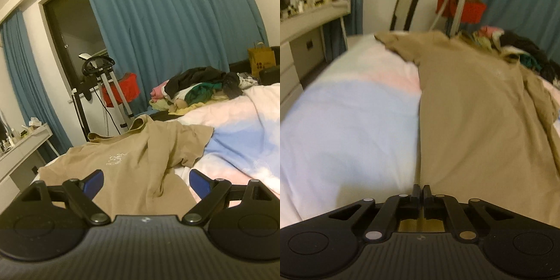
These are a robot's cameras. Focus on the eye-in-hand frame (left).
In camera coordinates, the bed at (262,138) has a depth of 31.3 centimetres.
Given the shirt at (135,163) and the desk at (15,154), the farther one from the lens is the desk.
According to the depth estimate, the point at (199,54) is 129.0 centimetres from the camera.
